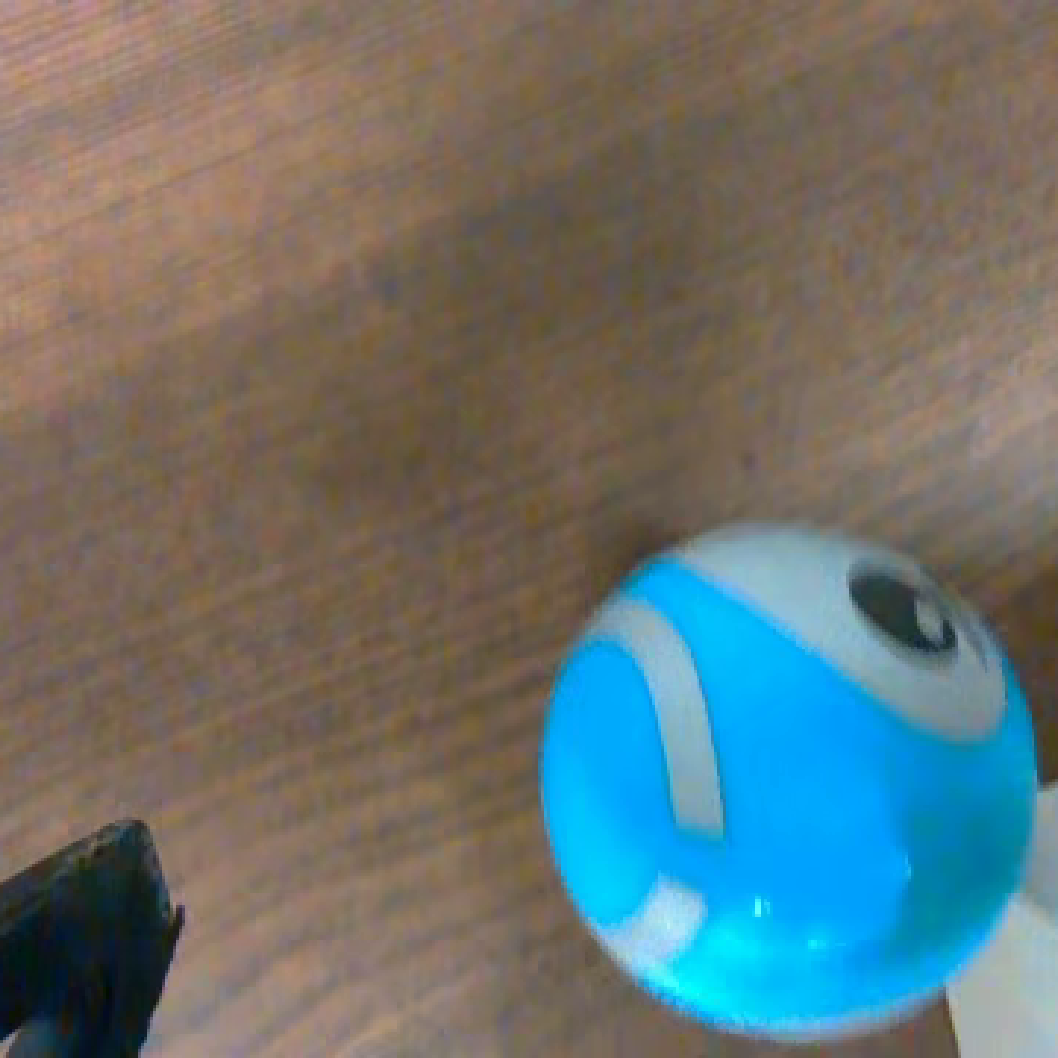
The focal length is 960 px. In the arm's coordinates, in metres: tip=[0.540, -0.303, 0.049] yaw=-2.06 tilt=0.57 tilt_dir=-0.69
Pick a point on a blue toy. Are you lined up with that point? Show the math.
Blue toy: pixel (792, 750)
Spot straight below the gripper: (623, 864)
Gap right in the picture ≈ 0.015 m
Gap up in the picture ≈ 0.012 m
Picture right, in the arm's axes = (cos(yaw), sin(yaw)) = (cos(-2.06), sin(-2.06)) = (-0.470, -0.883)
Picture up, in the arm's axes = (-sin(yaw), cos(yaw)) = (0.883, -0.470)
Move = gap right · picture right + gap up · picture up = 0.015 · (-0.470, -0.883) + 0.012 · (0.883, -0.470) = (0.004, -0.019) m
New position = tip + move = (0.540, -0.303) + (0.004, -0.019) = (0.544, -0.322) m
Distance to move = √(0.004² + (-0.019)²) = 0.019 m
Lined up (within 0.02 m)? 0.019 < 0.02, so yes
